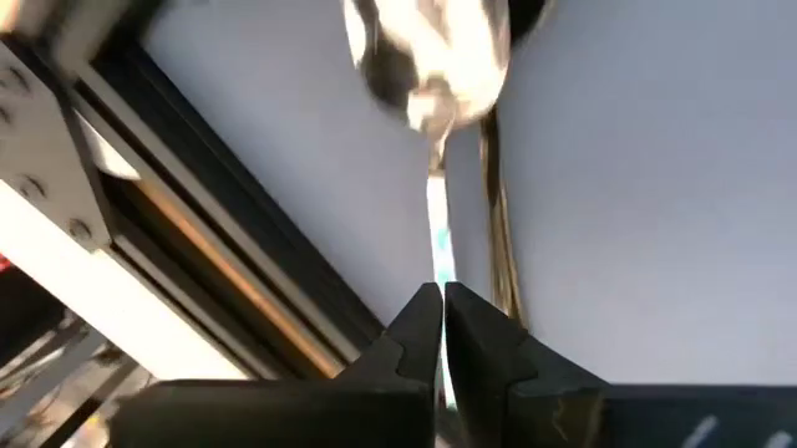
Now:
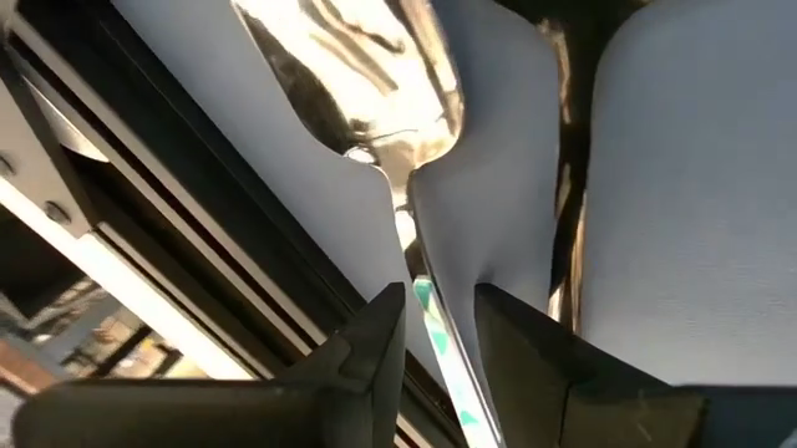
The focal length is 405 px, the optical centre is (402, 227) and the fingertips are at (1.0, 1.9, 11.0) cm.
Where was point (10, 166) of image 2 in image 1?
[43, 191]
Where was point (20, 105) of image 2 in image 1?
[71, 133]
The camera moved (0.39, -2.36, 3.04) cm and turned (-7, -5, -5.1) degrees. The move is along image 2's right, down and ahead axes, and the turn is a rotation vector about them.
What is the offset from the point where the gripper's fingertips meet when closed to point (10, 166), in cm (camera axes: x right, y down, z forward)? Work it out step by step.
Same point in image 1: (43, 191)
Lens distortion: small
Without the rotation = (43, 191) rotated by (7, 5, 5.1) degrees = (101, 116)
Shift in x = 101 - 10 = 91 px
Pixels from centre = 101 - 402 = -301 px
Depth = (focal length · move right - pixels from centre · move ahead) / shift = (405 · 0.39 - (-301) · 3.04) / 91 = (157.95 - (-915.04)) / 91 = 1072.99 / 91 = 11.8 cm
Right of the camera ≈ -11.6 cm
Down from the camera ≈ -1.8 cm
From the fingertips = (right, down, depth) - fingertips = (-11.6, -1.8, 11.8) - (1.0, 1.9, 11.0) = (-12.6, -3.7, 0.8) cm
Would the fingertips close on that exact spot? no
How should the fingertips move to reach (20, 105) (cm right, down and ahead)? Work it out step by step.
Same point in image 1: (71, 133)
Lens distortion: small
Without the rotation = (71, 133) rotated by (7, 5, 5.1) degrees = (126, 60)
Shift in x = 126 - 20 = 106 px
Pixels from centre = 126 - 402 = -276 px
Depth = (focal length · move right - pixels from centre · move ahead) / shift = (405 · 0.39 - (-276) · 3.04) / 106 = (157.95 - (-839.04)) / 106 = 996.99 / 106 = 9.4 cm
Right of the camera = (x - centre x) · depth / focal length = (20 - 402) · 9.4 / 405 = -8.9 cm
Down from the camera = (y - centre y) · depth / focal length = (105 - 227) · 9.4 / 405 = -2.8 cm
From the fingertips = (right, down, depth) - fingertips = (-8.9, -2.8, 9.4) - (1.0, 1.9, 11.0) = (-9.9, -4.7, -1.6) cm
Would the fingertips close on that exact spot? no
